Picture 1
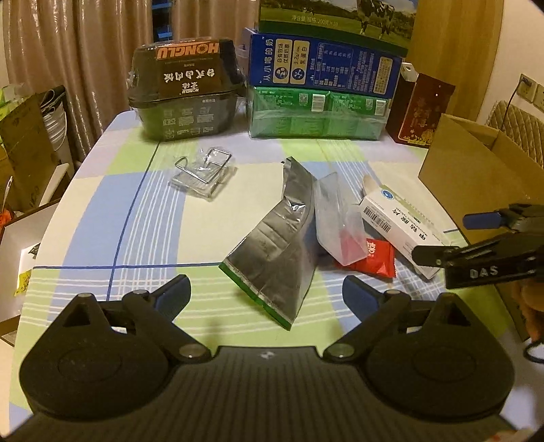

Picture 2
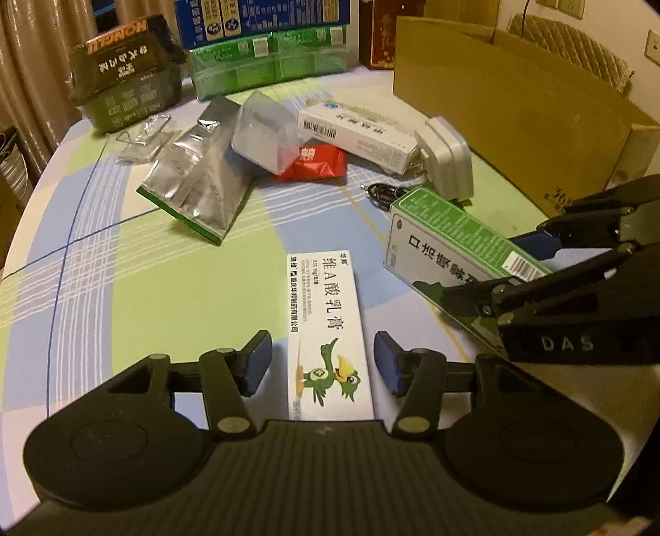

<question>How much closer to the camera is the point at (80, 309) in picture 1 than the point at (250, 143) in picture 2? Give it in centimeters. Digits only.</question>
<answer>18.4</answer>
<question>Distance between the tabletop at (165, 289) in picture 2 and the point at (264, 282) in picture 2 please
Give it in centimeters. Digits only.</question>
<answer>7.6</answer>
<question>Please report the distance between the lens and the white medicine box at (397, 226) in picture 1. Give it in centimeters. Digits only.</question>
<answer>24.5</answer>
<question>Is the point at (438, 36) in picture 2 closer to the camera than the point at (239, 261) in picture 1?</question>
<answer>No.</answer>
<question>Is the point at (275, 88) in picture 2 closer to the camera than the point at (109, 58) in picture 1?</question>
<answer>Yes.</answer>
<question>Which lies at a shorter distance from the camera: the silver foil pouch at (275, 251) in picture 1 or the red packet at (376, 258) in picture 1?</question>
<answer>silver foil pouch</answer>
